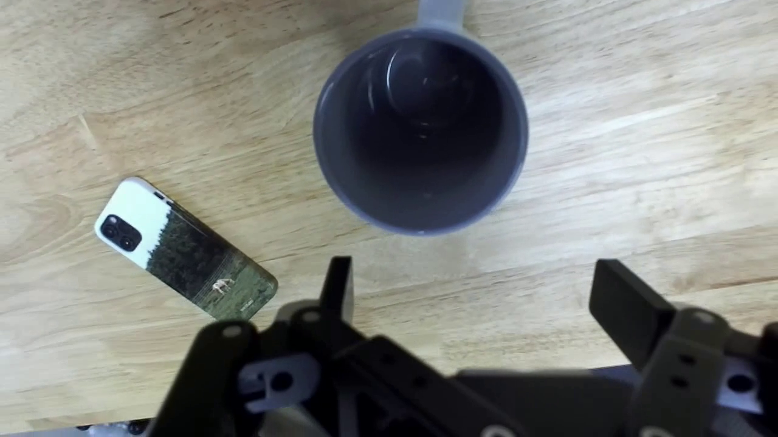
the mug near (422, 129) camera depth (inches): 11.9
the phone near (149, 229) span (inches): 5.9
the phone near (149, 229) depth value (inches): 14.3
